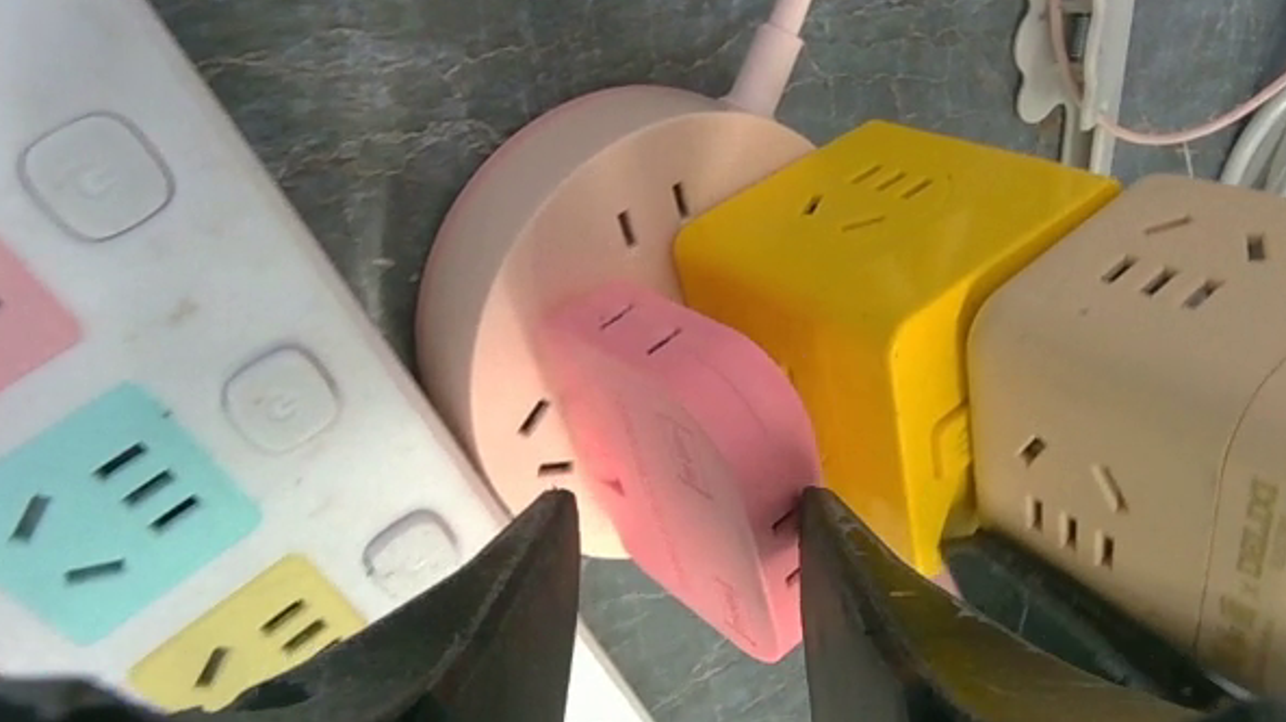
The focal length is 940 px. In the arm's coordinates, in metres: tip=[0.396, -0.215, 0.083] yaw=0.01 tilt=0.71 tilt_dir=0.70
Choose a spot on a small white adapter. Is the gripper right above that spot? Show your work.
Small white adapter: at (1239, 358)
Spot straight below the gripper: (632, 470)
Offset right in the image ≈ 0.053 m
Offset up in the image ≈ 0.032 m
Image right, in the arm's axes = (cos(yaw), sin(yaw)) = (cos(0.01), sin(0.01)) = (1.000, 0.010)
Image up, in the arm's axes = (-sin(yaw), cos(yaw)) = (-0.010, 1.000)
Move = offset right × image right + offset up × image up = 0.053 × (1.000, 0.010) + 0.032 × (-0.010, 1.000) = (0.053, 0.033) m
Goal = tip + move = (0.396, -0.215) + (0.053, 0.033) = (0.449, -0.182) m
Length of the move = √(0.053² + 0.033²) = 0.062 m
Lined up (within 0.02 m)? 0.062 ≥ 0.02, so no
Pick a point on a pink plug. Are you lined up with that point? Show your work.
Pink plug: at (684, 415)
Spot straight below the gripper: (632, 470)
Offset right in the image ≈ 0.001 m
Offset up in the image ≈ 0.017 m
Image right, in the arm's axes = (cos(yaw), sin(yaw)) = (cos(0.01), sin(0.01)) = (1.000, 0.010)
Image up, in the arm's axes = (-sin(yaw), cos(yaw)) = (-0.010, 1.000)
Move = offset right × image right + offset up × image up = 0.001 × (1.000, 0.010) + 0.017 × (-0.010, 1.000) = (0.001, 0.017) m
Goal = tip + move = (0.396, -0.215) + (0.001, 0.017) = (0.397, -0.198) m
Length of the move = √(0.001² + 0.017²) = 0.017 m
Lined up (within 0.02 m)? 0.017 < 0.02, so yes
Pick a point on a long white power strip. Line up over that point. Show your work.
Long white power strip: at (109, 452)
Spot straight below the gripper: (632, 470)
Offset right in the image ≈ -0.073 m
Offset up in the image ≈ 0.015 m
Image right, in the arm's axes = (cos(yaw), sin(yaw)) = (cos(0.01), sin(0.01)) = (1.000, 0.010)
Image up, in the arm's axes = (-sin(yaw), cos(yaw)) = (-0.010, 1.000)
Move = offset right × image right + offset up × image up = -0.073 × (1.000, 0.010) + 0.015 × (-0.010, 1.000) = (-0.073, 0.014) m
Goal = tip + move = (0.396, -0.215) + (-0.073, 0.014) = (0.323, -0.201) m
Length of the move = √((-0.073)² + 0.014²) = 0.074 m
Lined up before moving (within 0.02 m)? 0.074 ≥ 0.02, so no
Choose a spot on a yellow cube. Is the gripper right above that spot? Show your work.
Yellow cube: at (851, 261)
Spot straight below the gripper: (632, 470)
Offset right in the image ≈ 0.037 m
Offset up in the image ≈ 0.034 m
Image right, in the arm's axes = (cos(yaw), sin(yaw)) = (cos(0.01), sin(0.01)) = (1.000, 0.010)
Image up, in the arm's axes = (-sin(yaw), cos(yaw)) = (-0.010, 1.000)
Move = offset right × image right + offset up × image up = 0.037 × (1.000, 0.010) + 0.034 × (-0.010, 1.000) = (0.037, 0.034) m
Goal = tip + move = (0.396, -0.215) + (0.037, 0.034) = (0.433, -0.181) m
Length of the move = √(0.037² + 0.034²) = 0.050 m
Lined up (within 0.02 m)? 0.050 ≥ 0.02, so no
